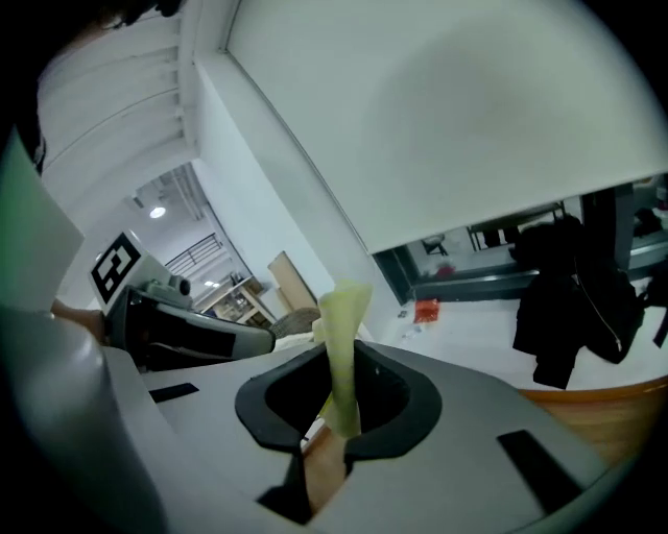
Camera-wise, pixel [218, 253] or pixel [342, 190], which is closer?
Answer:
pixel [342, 190]
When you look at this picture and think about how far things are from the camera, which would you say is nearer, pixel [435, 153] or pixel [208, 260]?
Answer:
pixel [435, 153]
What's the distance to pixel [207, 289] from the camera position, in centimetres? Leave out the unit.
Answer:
498.0
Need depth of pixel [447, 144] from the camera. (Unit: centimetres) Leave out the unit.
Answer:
28.3
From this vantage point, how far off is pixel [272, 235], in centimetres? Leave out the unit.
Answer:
82.9
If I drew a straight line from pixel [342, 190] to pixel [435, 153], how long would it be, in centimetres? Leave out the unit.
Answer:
36.1
